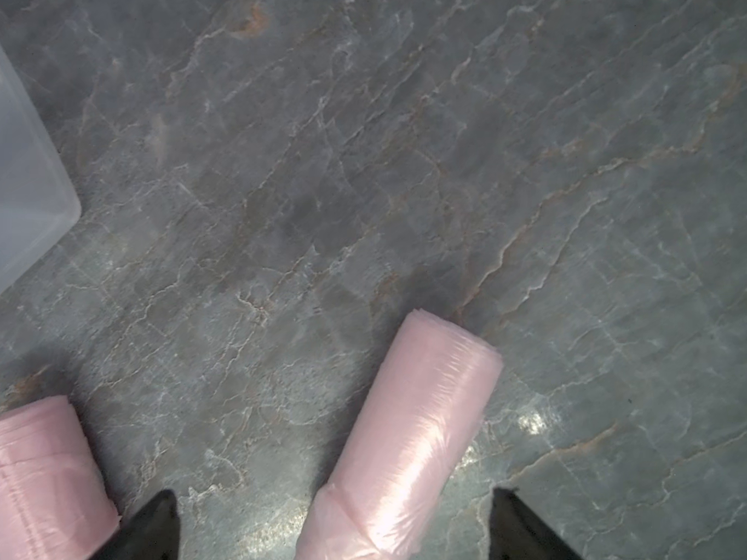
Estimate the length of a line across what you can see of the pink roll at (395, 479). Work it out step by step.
True span ≈ 4.6 cm
Edge pixels: (341, 452), (437, 500)
Span in pixels = √((437 - 341)² + (500 - 452)²) = 107 px
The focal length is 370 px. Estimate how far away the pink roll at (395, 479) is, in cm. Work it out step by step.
Distance = focal length × true span / span in pixels = 370 × 4.6 / 107 = 15.9 cm
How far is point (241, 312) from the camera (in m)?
0.205
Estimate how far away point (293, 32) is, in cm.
19.2
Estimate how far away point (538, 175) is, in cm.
18.2
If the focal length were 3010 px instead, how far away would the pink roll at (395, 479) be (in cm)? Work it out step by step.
Distance = focal length × true span / span in pixels = 3010 × 4.6 / 107 = 129.4 cm
